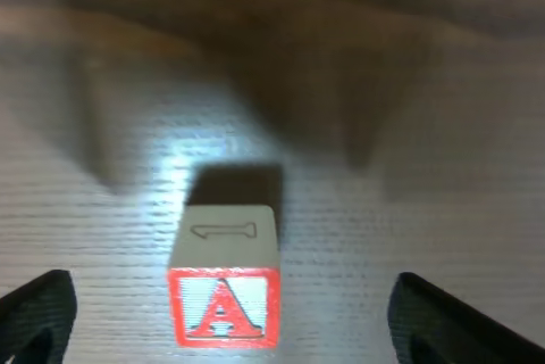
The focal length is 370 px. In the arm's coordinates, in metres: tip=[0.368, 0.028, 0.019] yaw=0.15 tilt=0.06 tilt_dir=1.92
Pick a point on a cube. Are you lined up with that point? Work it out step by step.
Cube: at (223, 284)
Where the gripper would land: (225, 290)
Gap right in the image ≈ -0.001 m
Gap up in the image ≈ 0.003 m
Image right, in the arm's axes = (cos(yaw), sin(yaw)) = (cos(0.15), sin(0.15)) = (0.989, 0.149)
Image up, in the arm's axes = (-sin(yaw), cos(yaw)) = (-0.149, 0.989)
Move = gap right * image right + gap up * image up = -0.001 * (0.989, 0.149) + 0.003 * (-0.149, 0.989) = (-0.001, 0.003) m
Goal = tip + move = (0.368, 0.028) + (-0.001, 0.003) = (0.367, 0.031) m
Distance to move = sqrt((-0.001)^2 + 0.003^2) = 0.003 m
Lined up (within 0.02 m)? 0.003 < 0.02, so yes
